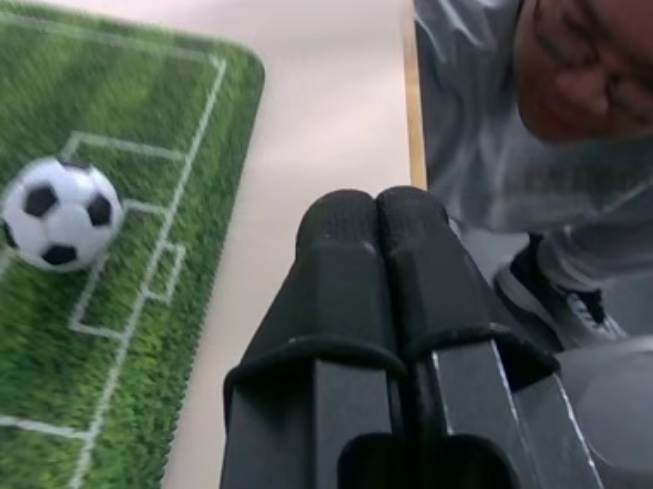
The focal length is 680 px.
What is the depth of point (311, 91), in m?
0.19
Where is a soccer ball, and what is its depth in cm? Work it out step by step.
Pixel: (61, 211)
Endpoints: (19, 256), (101, 173)
Apparent size = √((101 − 19)² + (256 − 173)²) = 117 px
Actual size ≈ 2.2 cm
Depth = focal length × actual size ÷ apparent size = 680 × 2.2 ÷ 117 = 12.8 cm
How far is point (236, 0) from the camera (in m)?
0.23
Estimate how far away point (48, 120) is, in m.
0.17
